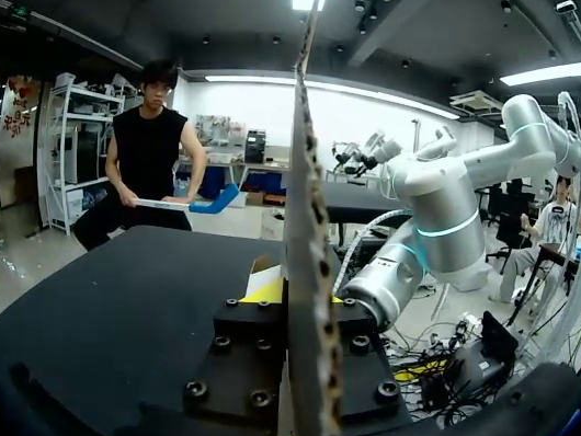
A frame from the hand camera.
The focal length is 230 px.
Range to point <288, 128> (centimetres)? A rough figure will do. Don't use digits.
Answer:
four hundred sixty-eight centimetres
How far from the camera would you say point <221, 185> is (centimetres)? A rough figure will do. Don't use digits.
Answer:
four hundred forty-five centimetres
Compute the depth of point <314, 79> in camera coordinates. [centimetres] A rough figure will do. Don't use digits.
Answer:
four hundred five centimetres
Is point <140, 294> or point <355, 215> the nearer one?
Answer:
point <140, 294>
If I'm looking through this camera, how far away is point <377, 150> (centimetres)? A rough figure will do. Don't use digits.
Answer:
one hundred thirty-seven centimetres
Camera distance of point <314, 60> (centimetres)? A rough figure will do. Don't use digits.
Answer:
three hundred eighty-eight centimetres
